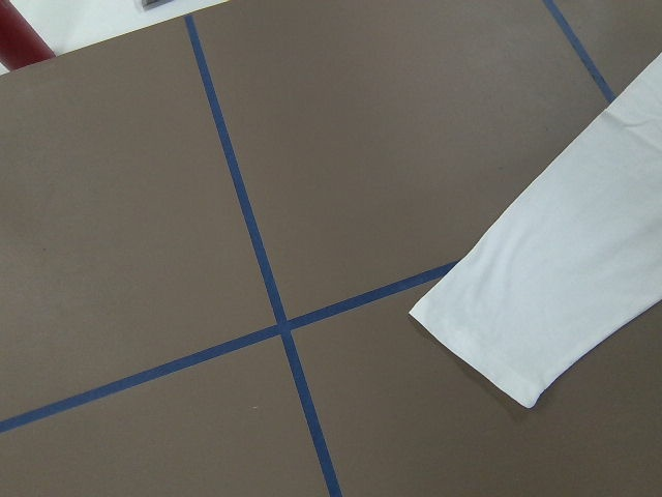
[INFO] farther of pixel 194,449 and pixel 160,155: Pixel 160,155
[INFO] farther of pixel 513,90 and pixel 566,379: Pixel 513,90
[INFO] farther of pixel 473,64 and pixel 232,362: Pixel 473,64
[INFO] straight-line distance pixel 194,449 to pixel 513,90: 47.9 centimeters
